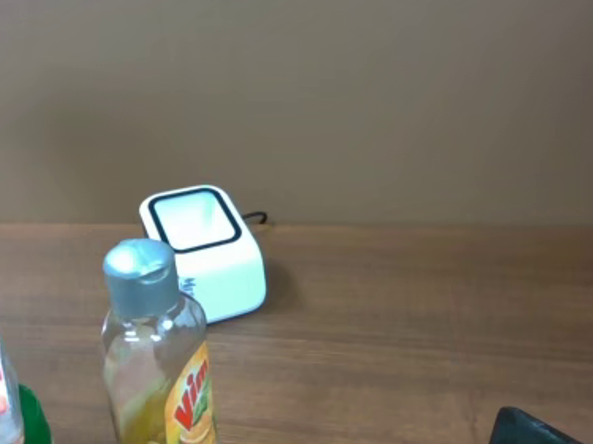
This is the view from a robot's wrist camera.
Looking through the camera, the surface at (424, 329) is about 43.8 centimetres away.
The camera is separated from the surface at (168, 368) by 22.1 centimetres.
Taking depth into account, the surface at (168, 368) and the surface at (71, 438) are 16.3 centimetres apart.
